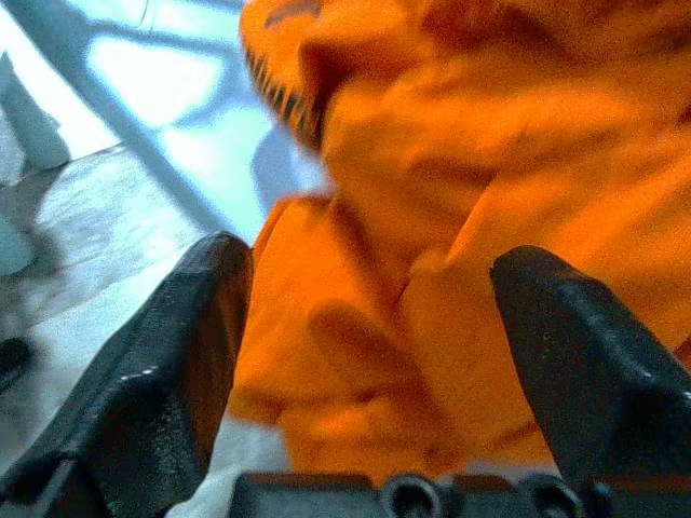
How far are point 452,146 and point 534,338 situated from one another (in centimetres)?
5.4

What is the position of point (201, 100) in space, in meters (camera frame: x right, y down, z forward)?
(-0.072, -0.076, 0.216)

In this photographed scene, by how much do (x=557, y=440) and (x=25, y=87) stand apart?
1.012m

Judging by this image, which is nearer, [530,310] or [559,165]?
[530,310]

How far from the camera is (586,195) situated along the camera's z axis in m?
0.111

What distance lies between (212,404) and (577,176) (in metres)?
0.101

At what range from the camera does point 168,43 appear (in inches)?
8.76

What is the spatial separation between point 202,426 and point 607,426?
6.2 centimetres

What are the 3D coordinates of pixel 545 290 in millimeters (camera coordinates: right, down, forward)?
(36, 7, 79)

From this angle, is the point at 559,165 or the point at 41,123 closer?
the point at 559,165

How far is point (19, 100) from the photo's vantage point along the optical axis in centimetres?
78.7

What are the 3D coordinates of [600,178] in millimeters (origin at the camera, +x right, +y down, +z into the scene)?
(65, -19, 110)

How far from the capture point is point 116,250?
87.9 cm

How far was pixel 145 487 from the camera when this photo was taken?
0.062 m

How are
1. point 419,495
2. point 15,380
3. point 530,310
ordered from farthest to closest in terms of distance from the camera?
point 15,380
point 530,310
point 419,495

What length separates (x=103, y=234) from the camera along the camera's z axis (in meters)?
0.885

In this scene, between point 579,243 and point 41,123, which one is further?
point 41,123

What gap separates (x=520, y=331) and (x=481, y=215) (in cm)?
3.6

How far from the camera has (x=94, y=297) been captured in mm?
842

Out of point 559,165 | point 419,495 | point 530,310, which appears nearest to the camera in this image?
point 419,495

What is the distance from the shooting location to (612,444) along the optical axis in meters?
0.065

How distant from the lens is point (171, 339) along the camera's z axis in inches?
2.44

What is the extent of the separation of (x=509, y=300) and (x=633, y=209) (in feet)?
0.150
